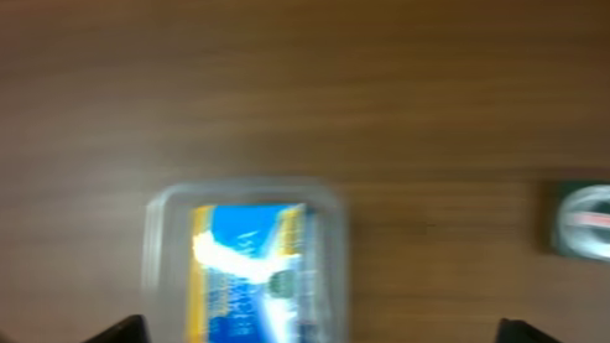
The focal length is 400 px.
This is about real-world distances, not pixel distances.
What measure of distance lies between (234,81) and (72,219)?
21.0cm

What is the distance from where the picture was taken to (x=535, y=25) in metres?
0.355

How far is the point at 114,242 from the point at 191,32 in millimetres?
221

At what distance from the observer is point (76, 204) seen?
410 mm

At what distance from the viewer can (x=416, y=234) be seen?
341 millimetres

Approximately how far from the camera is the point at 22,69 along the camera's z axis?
45.3 centimetres

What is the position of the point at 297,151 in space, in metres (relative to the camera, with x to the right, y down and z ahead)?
(-0.006, -0.018, 0.376)

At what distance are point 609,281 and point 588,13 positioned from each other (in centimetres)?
23.7

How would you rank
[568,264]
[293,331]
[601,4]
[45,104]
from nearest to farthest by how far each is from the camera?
[293,331] → [568,264] → [601,4] → [45,104]

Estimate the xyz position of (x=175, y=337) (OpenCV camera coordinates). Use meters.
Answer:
(-0.117, 0.151, 0.365)

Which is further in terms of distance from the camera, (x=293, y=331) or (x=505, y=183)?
(x=505, y=183)

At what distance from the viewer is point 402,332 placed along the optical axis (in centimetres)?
32.8

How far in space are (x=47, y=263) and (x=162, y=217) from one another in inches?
4.96

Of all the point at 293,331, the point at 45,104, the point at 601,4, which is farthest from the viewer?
the point at 45,104

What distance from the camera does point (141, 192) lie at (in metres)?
0.399

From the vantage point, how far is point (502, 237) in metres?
0.326

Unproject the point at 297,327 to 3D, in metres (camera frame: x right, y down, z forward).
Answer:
(-0.005, 0.109, 0.277)

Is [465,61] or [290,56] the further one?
[290,56]

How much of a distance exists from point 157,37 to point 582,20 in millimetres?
408

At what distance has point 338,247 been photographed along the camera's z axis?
1.154 ft

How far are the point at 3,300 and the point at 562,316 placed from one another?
514 millimetres

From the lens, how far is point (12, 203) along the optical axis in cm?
42.4
